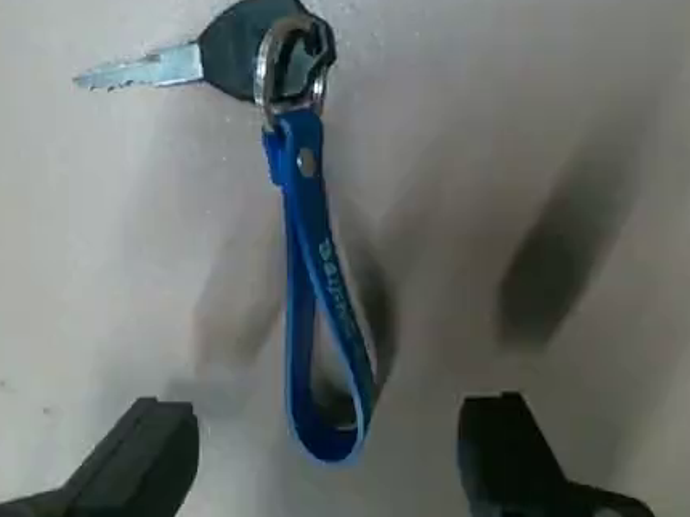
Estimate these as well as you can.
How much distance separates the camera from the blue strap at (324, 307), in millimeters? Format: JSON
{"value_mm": 163}
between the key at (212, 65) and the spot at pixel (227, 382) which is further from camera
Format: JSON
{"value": "spot at pixel (227, 382)"}
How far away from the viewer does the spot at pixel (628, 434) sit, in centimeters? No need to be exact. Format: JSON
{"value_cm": 19}
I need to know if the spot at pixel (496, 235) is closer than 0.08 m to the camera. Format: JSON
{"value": false}
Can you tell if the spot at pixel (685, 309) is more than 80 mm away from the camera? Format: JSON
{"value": true}
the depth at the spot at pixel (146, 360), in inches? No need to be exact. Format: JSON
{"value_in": 7}
